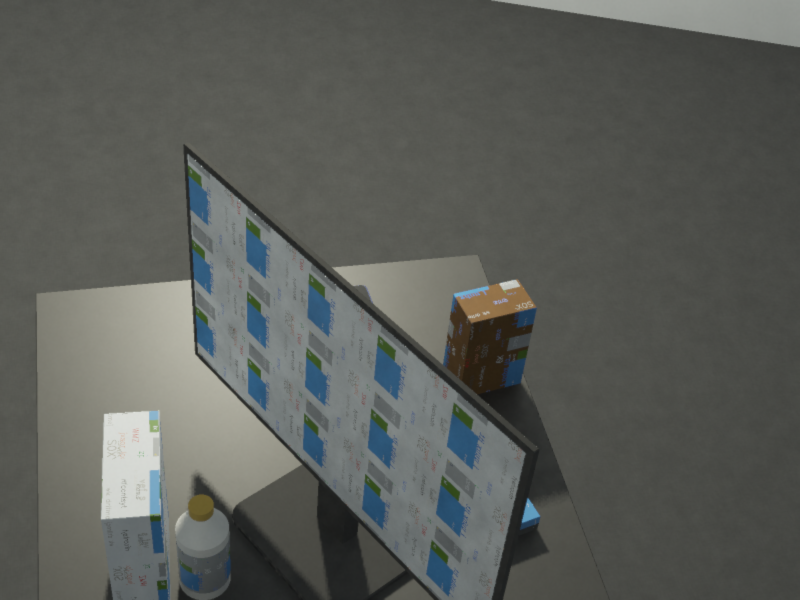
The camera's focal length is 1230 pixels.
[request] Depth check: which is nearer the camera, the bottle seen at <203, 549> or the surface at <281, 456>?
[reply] The bottle seen at <203, 549>.
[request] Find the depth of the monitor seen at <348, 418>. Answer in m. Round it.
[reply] Approximately 1.4 meters.
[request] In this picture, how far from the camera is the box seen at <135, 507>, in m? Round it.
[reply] Approximately 1.4 meters.
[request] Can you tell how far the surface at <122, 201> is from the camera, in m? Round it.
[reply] Approximately 3.2 meters.
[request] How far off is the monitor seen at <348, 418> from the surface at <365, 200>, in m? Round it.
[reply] Approximately 1.9 meters.
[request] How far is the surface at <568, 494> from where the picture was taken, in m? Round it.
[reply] Approximately 1.7 meters.
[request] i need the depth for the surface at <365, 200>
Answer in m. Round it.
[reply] Approximately 3.3 meters.
